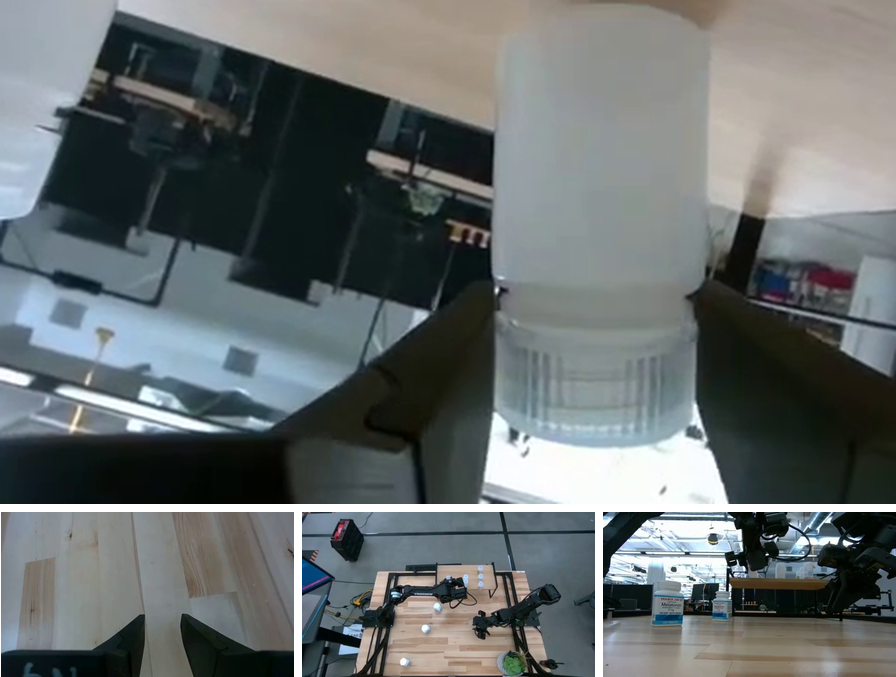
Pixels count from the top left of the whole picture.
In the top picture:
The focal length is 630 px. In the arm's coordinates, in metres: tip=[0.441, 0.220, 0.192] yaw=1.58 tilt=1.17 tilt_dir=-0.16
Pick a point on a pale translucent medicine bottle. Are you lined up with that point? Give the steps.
Pale translucent medicine bottle: pixel (598, 213)
Where the gripper would land if it went straight down: (681, 57)
Error right in the picture ≈ -0.005 m
Error up in the picture ≈ 0.015 m, after correcting for the viewing angle (in raw pixels, the point is below the landing spot)
Picture right, in the arm's axes = (cos(yaw), sin(yaw)) = (cos(1.58), sin(1.58)) = (-0.009, 1.000)
Picture up, in the arm's axes = (-sin(yaw), cos(yaw)) = (-1.000, -0.009)
Move = error right * picture right + error up * picture up = -0.005 * (-0.009, 1.000) + 0.015 * (-1.000, -0.009) = (-0.015, -0.005) m
New position = tip + move = (0.441, 0.220) + (-0.015, -0.005) = (0.426, 0.215) m
Distance to move = sqrt((-0.015)^2 + (-0.005)^2) = 0.016 m
Lined up (within 0.02 m)? 0.016 < 0.02, so yes
